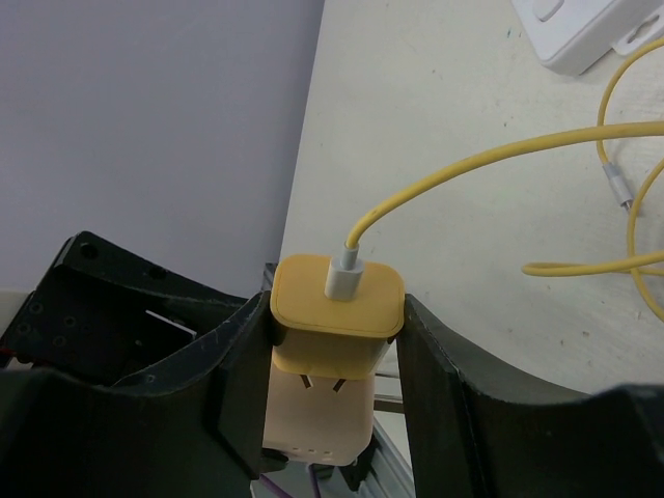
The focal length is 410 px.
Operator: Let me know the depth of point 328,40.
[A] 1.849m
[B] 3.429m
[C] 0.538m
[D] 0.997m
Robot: C
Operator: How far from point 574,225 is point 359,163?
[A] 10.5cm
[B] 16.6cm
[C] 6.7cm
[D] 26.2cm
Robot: D
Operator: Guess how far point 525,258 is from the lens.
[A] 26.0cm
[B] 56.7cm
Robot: A
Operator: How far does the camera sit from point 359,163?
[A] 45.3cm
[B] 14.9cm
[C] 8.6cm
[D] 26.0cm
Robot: A
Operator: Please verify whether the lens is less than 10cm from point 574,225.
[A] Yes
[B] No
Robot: B
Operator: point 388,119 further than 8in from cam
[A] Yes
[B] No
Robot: A
